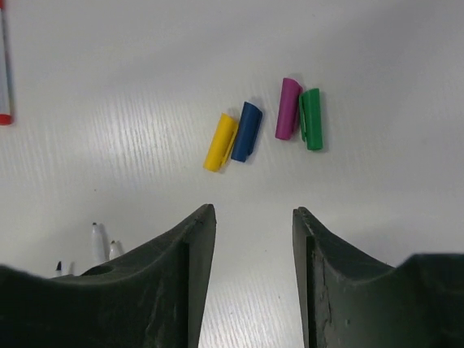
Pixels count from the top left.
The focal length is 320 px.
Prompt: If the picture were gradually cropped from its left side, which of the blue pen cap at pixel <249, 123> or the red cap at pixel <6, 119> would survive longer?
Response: The blue pen cap.

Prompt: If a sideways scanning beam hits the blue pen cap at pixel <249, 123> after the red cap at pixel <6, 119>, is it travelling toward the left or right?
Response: Right.

